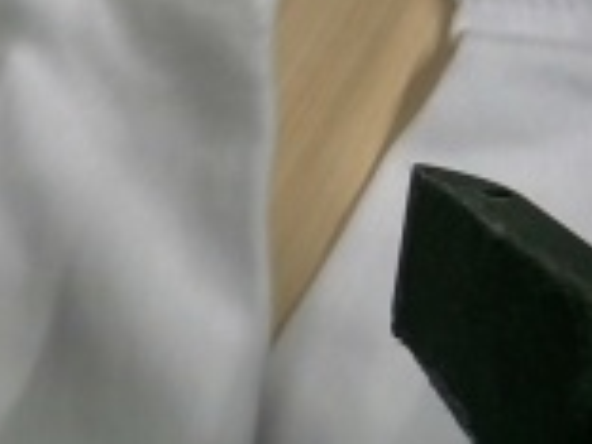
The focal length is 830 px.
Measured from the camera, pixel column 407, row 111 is 6 in away.
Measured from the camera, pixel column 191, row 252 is 6 in away.
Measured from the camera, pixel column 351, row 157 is 6 in away.
